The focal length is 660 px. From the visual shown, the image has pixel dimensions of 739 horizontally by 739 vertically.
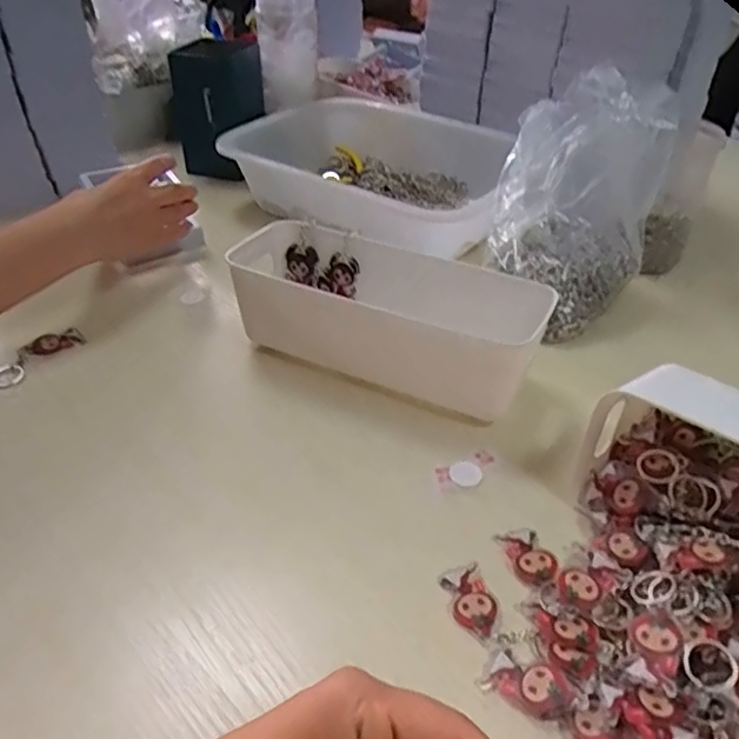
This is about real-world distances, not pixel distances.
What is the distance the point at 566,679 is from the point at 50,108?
845mm

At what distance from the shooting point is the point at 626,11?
0.64 meters

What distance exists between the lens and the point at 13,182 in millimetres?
916

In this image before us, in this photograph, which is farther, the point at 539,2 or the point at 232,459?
the point at 539,2

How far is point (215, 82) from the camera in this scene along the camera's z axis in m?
0.79

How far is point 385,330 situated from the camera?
491 mm

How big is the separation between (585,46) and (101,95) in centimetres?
59.7

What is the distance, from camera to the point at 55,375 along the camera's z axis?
55.7 cm

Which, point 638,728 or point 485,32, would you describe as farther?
point 485,32

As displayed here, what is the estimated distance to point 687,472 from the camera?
0.41 metres

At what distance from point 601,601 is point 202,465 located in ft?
1.07

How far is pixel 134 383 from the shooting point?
0.58m

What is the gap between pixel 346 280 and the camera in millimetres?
579

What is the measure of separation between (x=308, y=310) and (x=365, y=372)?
0.07m

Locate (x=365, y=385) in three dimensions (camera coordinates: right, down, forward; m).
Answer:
(-0.003, 0.013, 0.540)

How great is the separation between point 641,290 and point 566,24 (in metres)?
0.28

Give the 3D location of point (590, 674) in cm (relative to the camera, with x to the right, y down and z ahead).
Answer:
(11.2, 15.5, 33.5)

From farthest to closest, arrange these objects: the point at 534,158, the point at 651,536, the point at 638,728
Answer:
the point at 534,158 > the point at 651,536 > the point at 638,728

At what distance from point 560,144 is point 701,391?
0.30m

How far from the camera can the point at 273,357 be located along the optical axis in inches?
22.39

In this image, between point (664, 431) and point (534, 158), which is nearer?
point (664, 431)

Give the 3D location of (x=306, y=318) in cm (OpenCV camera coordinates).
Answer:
(-5.0, -4.1, 52.5)

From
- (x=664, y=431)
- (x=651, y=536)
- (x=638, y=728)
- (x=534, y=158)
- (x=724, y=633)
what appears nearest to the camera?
(x=638, y=728)
